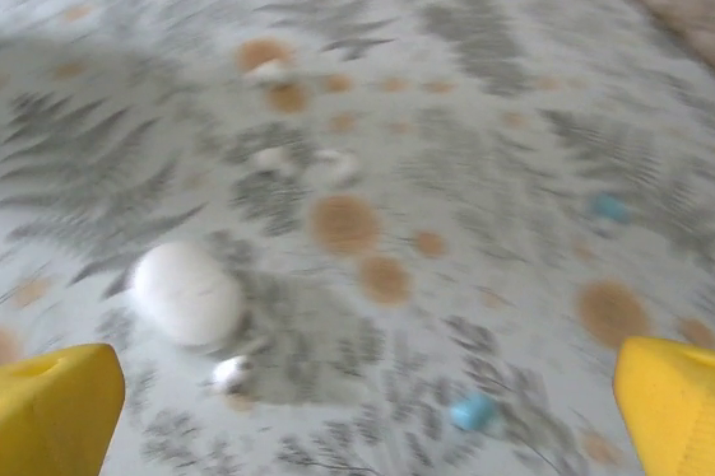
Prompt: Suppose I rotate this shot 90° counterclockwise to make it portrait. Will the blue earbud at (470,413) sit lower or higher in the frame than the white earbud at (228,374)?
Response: higher

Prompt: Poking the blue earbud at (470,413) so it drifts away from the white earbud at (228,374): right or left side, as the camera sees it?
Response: left

